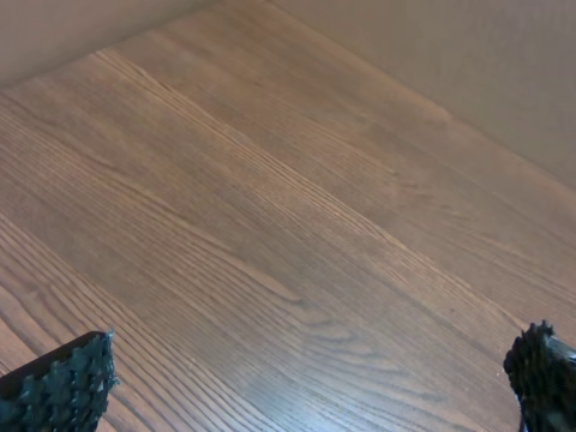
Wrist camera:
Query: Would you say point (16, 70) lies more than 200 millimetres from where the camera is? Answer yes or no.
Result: Yes
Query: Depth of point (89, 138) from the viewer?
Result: 49.0 centimetres
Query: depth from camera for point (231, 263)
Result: 43.9 centimetres
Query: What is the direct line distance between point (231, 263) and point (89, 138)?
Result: 24.1 centimetres
